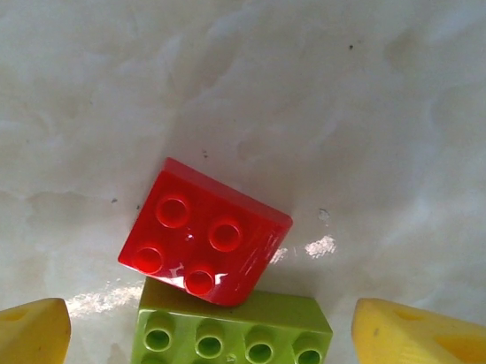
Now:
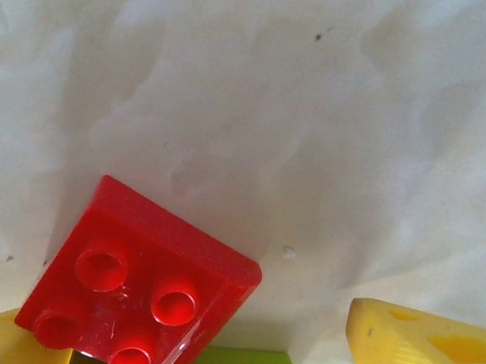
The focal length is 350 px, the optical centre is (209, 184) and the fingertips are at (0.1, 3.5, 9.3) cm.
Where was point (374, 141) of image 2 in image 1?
[394, 128]
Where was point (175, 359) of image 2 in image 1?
[230, 286]
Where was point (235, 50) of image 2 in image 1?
[289, 55]
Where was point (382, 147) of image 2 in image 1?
[400, 132]
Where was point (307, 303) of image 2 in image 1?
[336, 259]
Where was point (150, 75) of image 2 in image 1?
[228, 70]
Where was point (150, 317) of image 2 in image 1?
[208, 247]
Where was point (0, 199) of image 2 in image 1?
[114, 155]
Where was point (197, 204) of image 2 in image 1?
[253, 168]
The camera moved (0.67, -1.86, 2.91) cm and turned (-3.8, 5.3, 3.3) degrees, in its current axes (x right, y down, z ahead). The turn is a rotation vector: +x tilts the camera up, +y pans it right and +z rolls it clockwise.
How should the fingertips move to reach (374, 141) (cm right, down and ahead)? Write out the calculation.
In image 1: (394, 128)
Lens distortion: small
Without the rotation = (394, 128) rotated by (3.8, -5.3, -3.3) degrees = (353, 97)
Parallax in y = 97 - 141 = -44 px
Pixels from centre = 97 - 184 = -87 px
Depth = (focal length * move down - pixels from centre * move ahead) / parallax = (350 * (-1.86) - (-87) * 2.91) / (-44) = (-651 - (-253.17)) / (-44) = -397.83 / (-44) = 9.0 cm
Right of the camera = (x - centre x) * depth / focal length = (374 - 209) * 9.0 / 350 = 4.2 cm
Down from the camera = (y - centre y) * depth / focal length = (141 - 184) * 9.0 / 350 = -1.1 cm
Offset = (right, down, depth) - fingertips = (4.2, -1.1, 9.0) - (0.1, 3.5, 9.3) = (4.1, -4.6, -0.3) cm
Is that point where the fingertips would close? no
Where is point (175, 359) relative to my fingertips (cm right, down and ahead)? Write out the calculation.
In image 1: (230, 286)
Lens distortion: small
Without the rotation = (230, 286) rotated by (3.8, -5.3, -3.3) degrees = (203, 261)
Parallax in y = 261 - 359 = -98 px
Pixels from centre = 261 - 184 = 77 px
Depth = (focal length * move down - pixels from centre * move ahead) / parallax = (350 * (-1.86) - 77 * 2.91) / (-98) = (-651 - 224.07) / (-98) = -875.07 / (-98) = 8.9 cm
Right of the camera = (x - centre x) * depth / focal length = (175 - 209) * 8.9 / 350 = -0.9 cm
Down from the camera = (y - centre y) * depth / focal length = (359 - 184) * 8.9 / 350 = 4.5 cm
Offset = (right, down, depth) - fingertips = (-0.9, 4.5, 8.9) - (0.1, 3.5, 9.3) = (-1.0, 1.0, -0.4) cm
Is that point where the fingertips would close? yes
